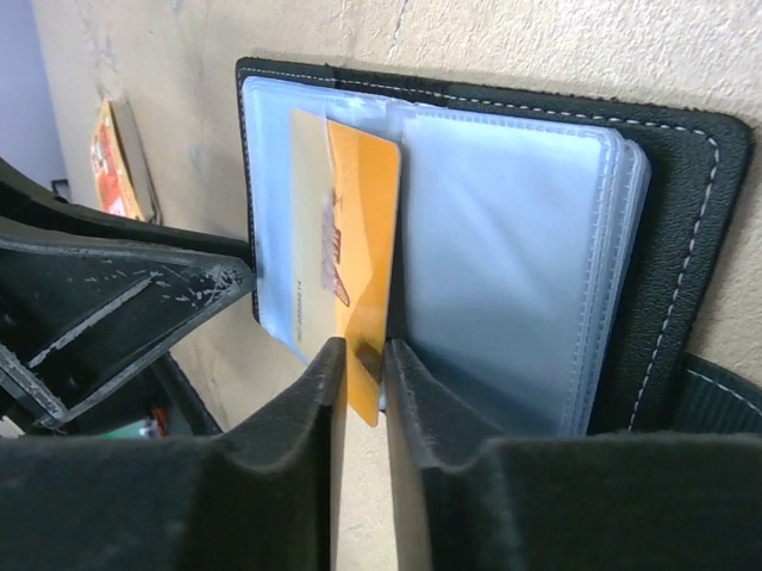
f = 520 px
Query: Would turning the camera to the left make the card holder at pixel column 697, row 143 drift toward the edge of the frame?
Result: yes
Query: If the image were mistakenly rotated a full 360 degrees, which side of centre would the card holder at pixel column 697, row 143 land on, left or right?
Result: right
